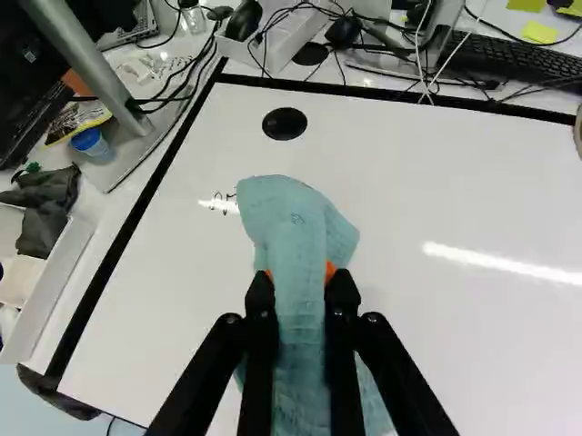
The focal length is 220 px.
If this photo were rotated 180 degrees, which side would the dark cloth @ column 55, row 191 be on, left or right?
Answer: right
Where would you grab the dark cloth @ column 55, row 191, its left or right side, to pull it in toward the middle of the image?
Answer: right
